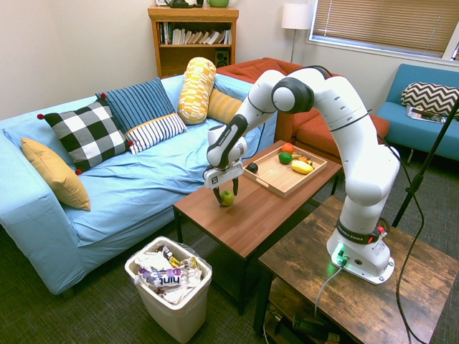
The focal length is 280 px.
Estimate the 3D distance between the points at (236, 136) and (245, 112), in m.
0.089
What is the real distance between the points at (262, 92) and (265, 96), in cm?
1.8
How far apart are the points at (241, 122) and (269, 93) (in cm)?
13.5
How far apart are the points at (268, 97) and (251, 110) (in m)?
0.076
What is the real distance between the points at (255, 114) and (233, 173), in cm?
40.0
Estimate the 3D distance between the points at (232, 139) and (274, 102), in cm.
19.3
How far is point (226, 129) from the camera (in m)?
1.001
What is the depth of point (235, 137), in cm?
99.1
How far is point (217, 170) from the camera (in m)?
1.227
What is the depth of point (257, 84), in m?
0.915
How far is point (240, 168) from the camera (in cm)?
130.3
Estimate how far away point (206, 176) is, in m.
1.208
